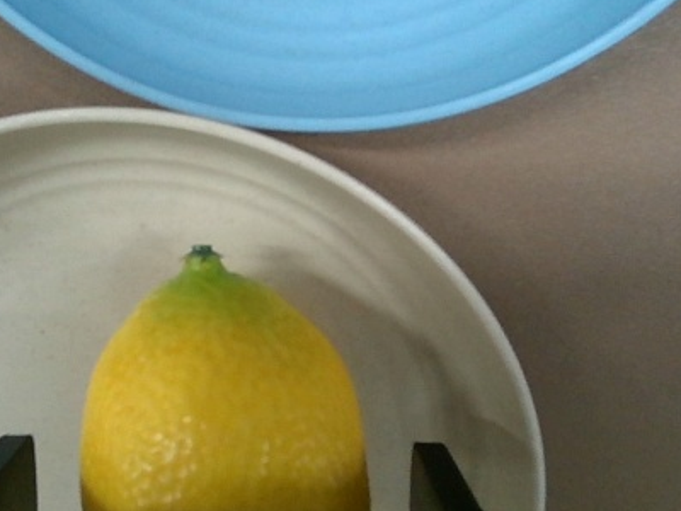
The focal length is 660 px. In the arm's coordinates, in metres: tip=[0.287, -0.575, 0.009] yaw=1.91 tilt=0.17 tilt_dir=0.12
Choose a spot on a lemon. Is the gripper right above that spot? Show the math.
Lemon: pixel (223, 455)
Where the gripper would land: (230, 436)
Offset right in the image ≈ 0.006 m
Offset up in the image ≈ 0.035 m (as if seen from straight overhead; perspective puts the point's pixel below the landing spot)
Image right, in the arm's axes = (cos(yaw), sin(yaw)) = (cos(1.91), sin(1.91)) = (-0.333, 0.943)
Image up, in the arm's axes = (-sin(yaw), cos(yaw)) = (-0.943, -0.333)
Move = offset right × image right + offset up × image up = 0.006 × (-0.333, 0.943) + 0.035 × (-0.943, -0.333) = (-0.035, -0.006) m
Goal = tip + move = (0.287, -0.575) + (-0.035, -0.006) = (0.252, -0.581) m
Distance to move = √((-0.035)² + (-0.006)²) = 0.036 m
Lined up (within 0.02 m)? 0.036 ≥ 0.02, so no
